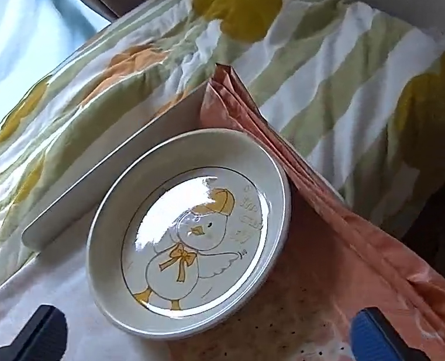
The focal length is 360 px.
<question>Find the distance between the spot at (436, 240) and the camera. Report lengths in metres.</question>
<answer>~0.660 metres.</answer>
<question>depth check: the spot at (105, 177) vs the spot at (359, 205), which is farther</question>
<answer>The spot at (359, 205).</answer>
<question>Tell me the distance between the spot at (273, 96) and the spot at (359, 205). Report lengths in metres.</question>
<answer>~0.235 metres.</answer>
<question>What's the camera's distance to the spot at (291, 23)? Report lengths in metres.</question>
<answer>~0.636 metres.</answer>
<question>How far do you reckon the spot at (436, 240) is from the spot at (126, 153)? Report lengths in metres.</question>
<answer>~0.654 metres.</answer>
